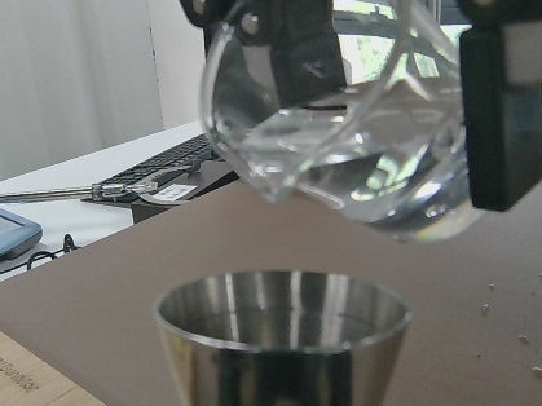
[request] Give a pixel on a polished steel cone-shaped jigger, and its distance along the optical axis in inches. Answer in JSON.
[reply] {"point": [280, 361], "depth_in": 5.1}
